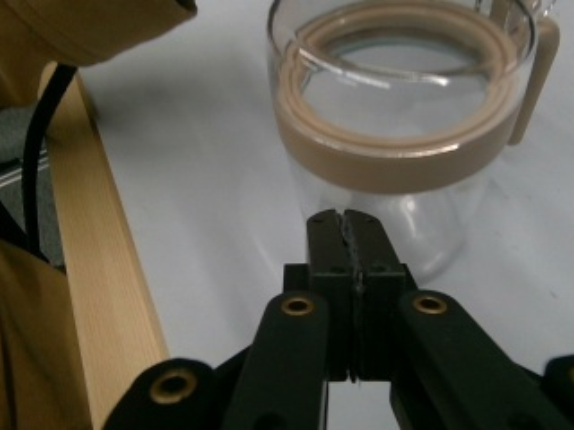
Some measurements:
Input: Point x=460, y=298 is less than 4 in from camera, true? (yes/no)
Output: No.
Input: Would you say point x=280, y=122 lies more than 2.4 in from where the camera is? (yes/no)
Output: Yes.
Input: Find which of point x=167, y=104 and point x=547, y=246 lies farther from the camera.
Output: Point x=167, y=104.
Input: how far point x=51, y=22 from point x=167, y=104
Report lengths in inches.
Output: 3.3 in.
